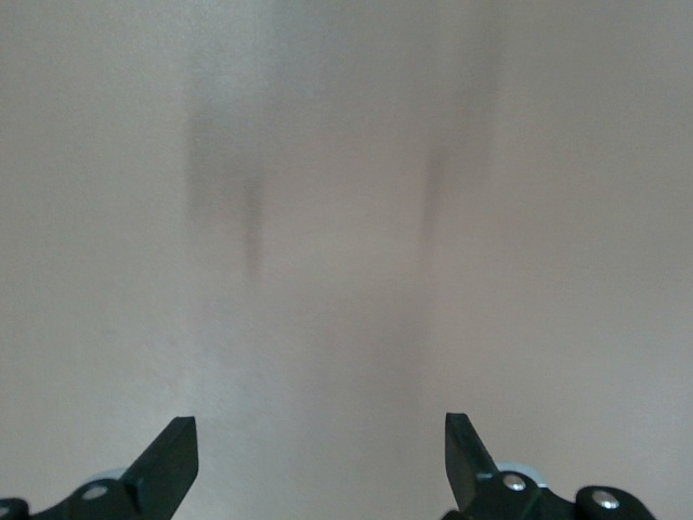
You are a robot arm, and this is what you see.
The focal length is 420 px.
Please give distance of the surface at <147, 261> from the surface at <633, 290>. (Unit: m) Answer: 0.288 m
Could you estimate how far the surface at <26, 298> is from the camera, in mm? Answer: 202 mm
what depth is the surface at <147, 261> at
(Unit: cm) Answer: 20.9 cm
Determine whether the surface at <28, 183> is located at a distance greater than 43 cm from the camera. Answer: no
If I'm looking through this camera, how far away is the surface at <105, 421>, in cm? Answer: 22.2 cm
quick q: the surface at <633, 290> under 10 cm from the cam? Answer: no
